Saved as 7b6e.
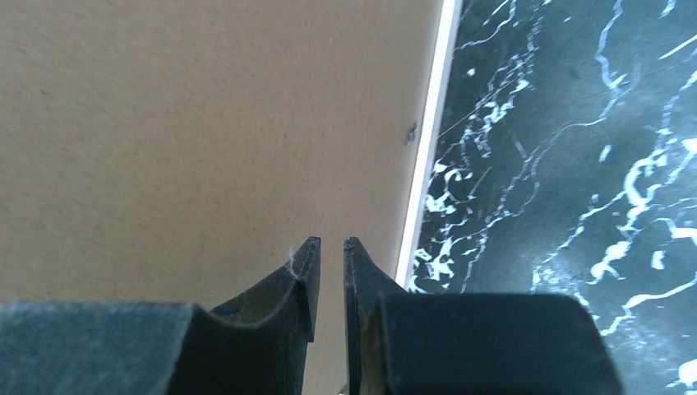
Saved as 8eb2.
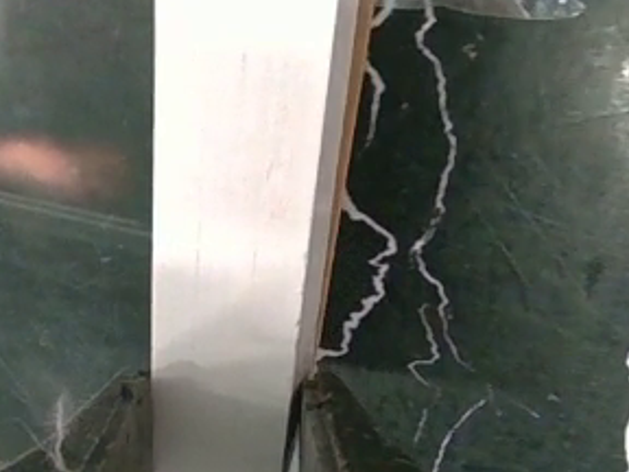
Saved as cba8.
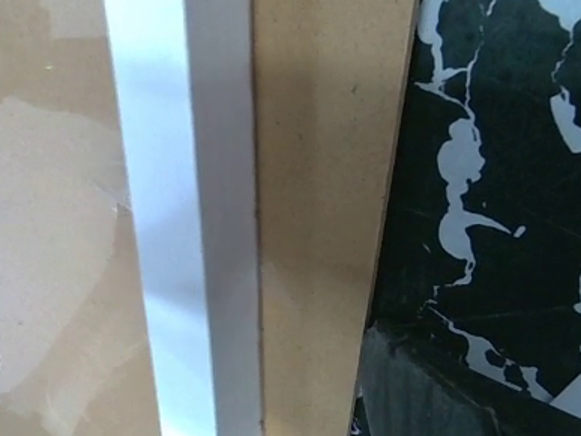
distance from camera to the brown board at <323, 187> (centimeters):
14
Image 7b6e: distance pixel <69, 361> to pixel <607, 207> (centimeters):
26
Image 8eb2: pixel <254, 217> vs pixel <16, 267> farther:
pixel <16, 267>
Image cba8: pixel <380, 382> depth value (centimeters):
13
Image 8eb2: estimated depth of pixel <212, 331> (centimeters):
14
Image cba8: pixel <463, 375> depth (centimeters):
11
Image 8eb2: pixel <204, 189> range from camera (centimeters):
13
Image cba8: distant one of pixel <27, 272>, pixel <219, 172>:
pixel <27, 272>
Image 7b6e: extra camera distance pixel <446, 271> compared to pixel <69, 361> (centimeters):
26
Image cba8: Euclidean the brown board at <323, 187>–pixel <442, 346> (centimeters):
4
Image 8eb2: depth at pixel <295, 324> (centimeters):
13
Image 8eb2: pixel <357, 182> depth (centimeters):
14
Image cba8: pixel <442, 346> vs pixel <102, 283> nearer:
pixel <442, 346>
